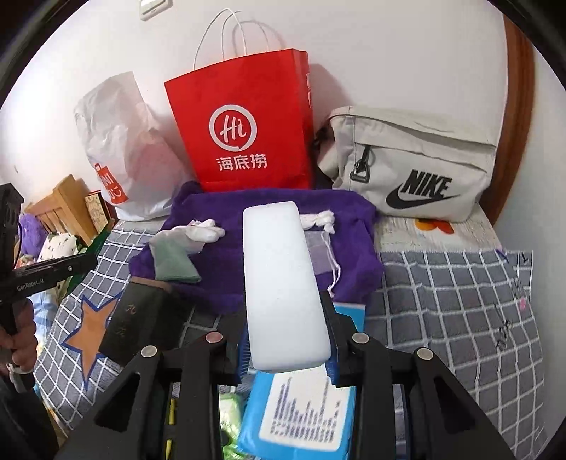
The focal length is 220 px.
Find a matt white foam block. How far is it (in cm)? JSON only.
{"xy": [286, 317], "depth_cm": 8.5}
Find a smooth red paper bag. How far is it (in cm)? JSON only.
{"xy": [242, 112], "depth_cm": 29.0}
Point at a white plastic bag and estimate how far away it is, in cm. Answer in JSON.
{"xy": [140, 173], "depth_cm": 32.5}
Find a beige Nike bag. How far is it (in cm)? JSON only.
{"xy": [417, 165], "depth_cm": 28.1}
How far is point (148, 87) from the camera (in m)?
0.344
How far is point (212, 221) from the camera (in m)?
0.369
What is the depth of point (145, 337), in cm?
18.3
